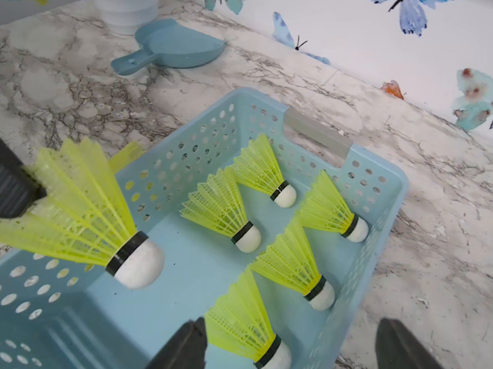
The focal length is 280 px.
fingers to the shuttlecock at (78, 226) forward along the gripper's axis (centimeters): 4.4
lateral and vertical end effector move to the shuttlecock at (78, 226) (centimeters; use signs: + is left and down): 9.6, -1.1
